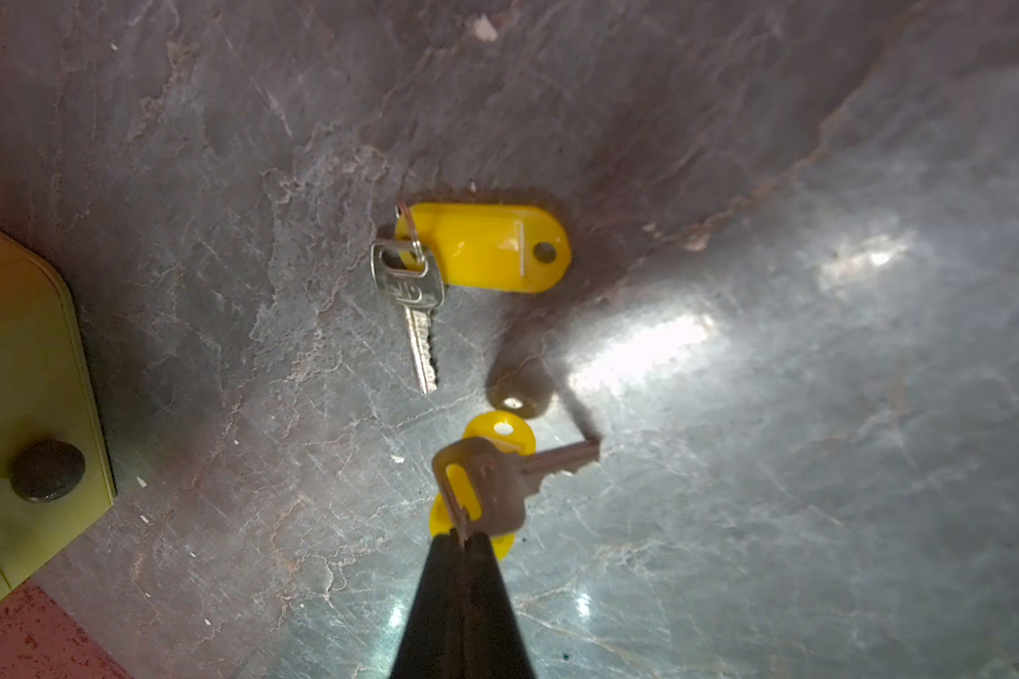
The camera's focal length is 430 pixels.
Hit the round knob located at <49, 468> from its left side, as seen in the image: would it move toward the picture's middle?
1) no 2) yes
2

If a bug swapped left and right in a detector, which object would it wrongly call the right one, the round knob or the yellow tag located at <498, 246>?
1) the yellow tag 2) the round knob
2

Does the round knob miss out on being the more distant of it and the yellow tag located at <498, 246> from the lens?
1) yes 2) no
2

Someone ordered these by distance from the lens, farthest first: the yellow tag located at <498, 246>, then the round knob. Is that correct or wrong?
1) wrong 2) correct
1

